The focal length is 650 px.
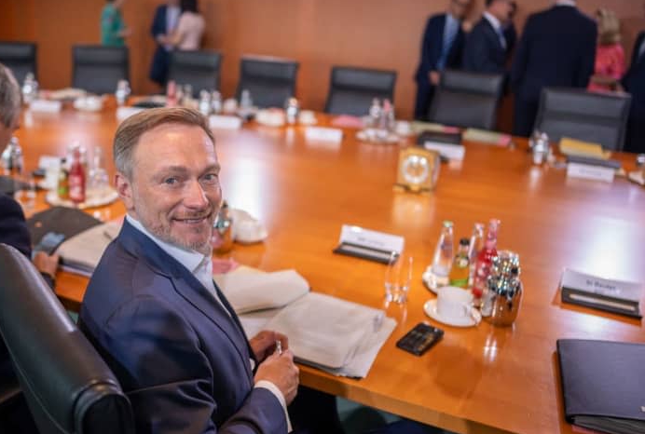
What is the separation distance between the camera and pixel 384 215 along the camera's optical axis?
254 centimetres

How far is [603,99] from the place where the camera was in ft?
13.6

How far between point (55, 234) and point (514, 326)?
54.8 inches

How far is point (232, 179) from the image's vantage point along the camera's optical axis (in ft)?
9.42

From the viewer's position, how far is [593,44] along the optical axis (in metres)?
5.09

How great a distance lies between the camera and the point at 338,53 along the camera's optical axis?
23.2 ft

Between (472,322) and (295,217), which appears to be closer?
(472,322)

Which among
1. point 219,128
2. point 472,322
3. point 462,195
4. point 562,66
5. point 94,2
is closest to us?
point 472,322

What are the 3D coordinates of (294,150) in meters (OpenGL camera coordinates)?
(-0.15, 0.36, -3.53)

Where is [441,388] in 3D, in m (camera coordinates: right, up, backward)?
(0.26, -0.38, -1.43)

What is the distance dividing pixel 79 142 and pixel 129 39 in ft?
16.7

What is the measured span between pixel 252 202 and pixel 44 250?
88 cm

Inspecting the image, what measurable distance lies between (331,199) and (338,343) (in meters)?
1.22

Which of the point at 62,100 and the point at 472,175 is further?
the point at 62,100

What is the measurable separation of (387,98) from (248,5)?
3.20 m

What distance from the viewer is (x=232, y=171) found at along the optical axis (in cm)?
298

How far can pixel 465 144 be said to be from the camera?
12.9ft

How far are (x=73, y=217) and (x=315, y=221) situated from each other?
2.79ft

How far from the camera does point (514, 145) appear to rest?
4.00 meters

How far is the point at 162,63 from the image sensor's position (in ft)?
23.4

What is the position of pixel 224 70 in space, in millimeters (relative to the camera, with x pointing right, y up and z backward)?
(-1156, 1726, -7599)

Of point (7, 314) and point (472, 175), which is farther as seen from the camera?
point (472, 175)

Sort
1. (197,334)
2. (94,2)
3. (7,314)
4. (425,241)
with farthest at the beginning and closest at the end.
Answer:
(94,2) > (425,241) > (197,334) > (7,314)
